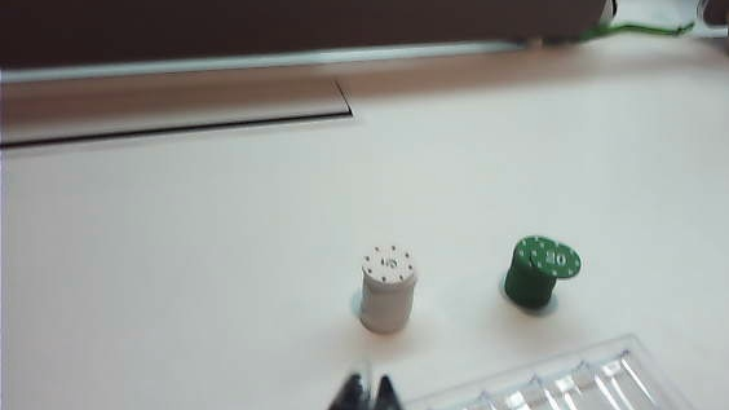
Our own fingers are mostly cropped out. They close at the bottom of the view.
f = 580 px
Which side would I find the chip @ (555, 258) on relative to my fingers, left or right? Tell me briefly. Going by the photo, right.
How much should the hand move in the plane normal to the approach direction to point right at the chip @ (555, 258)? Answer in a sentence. The gripper should go 0.106 meters to the right and 0.200 meters down.
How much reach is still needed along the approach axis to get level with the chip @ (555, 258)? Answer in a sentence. I'd say 0.294 meters.
